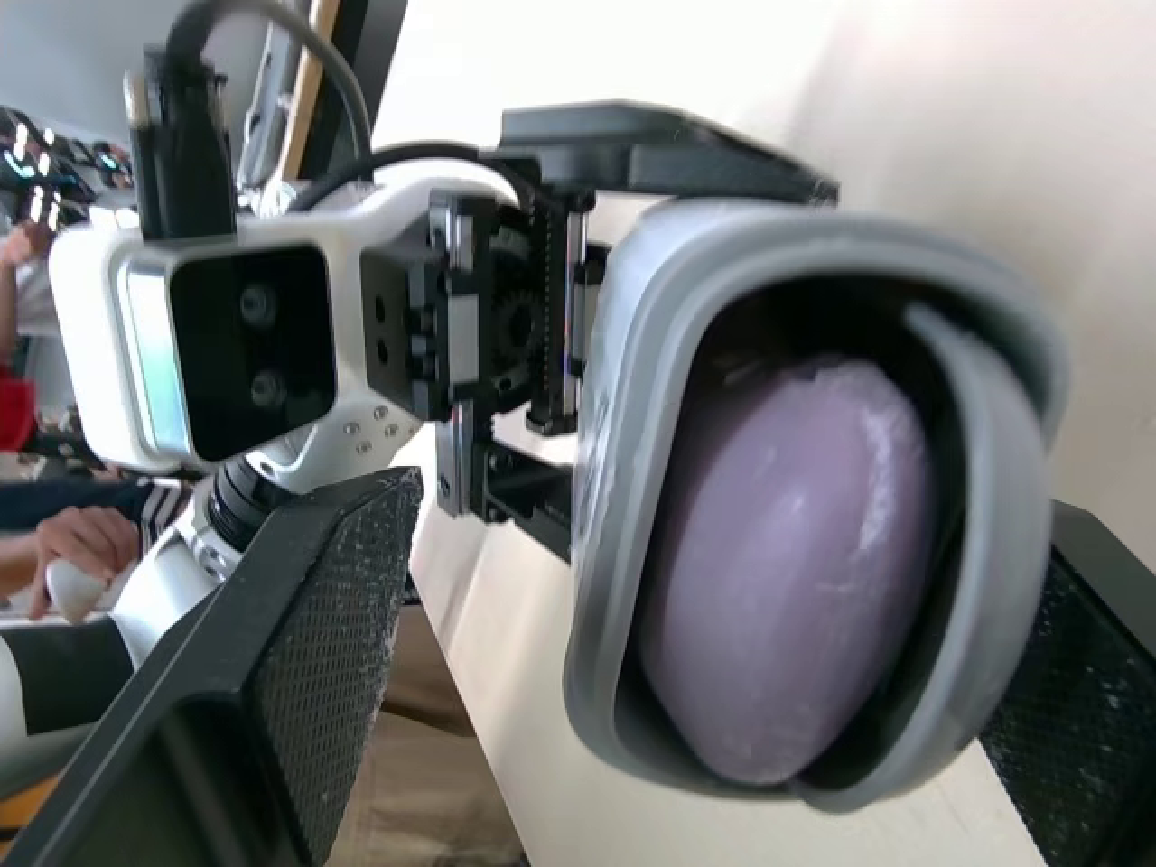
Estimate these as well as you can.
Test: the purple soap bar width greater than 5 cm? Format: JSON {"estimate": false}
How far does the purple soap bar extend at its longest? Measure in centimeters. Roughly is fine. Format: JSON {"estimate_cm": 4}
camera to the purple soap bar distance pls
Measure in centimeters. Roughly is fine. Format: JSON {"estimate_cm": 6}
